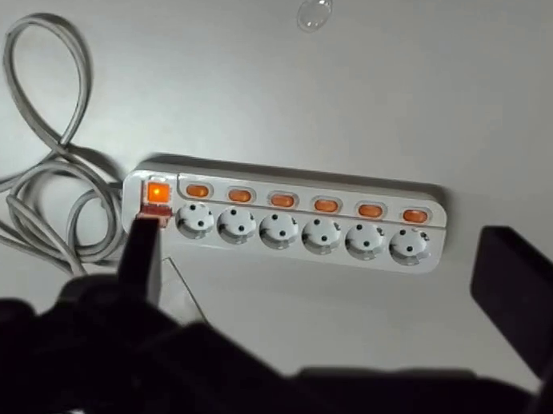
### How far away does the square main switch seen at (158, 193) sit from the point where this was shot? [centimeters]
Depth: 57.7 cm.

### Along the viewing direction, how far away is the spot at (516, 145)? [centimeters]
59.7 cm or so.

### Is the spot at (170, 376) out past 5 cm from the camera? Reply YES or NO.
YES

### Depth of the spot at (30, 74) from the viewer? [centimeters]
Maybe 57.6 cm.

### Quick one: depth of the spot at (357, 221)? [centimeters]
The spot at (357, 221) sits about 58.4 cm away.

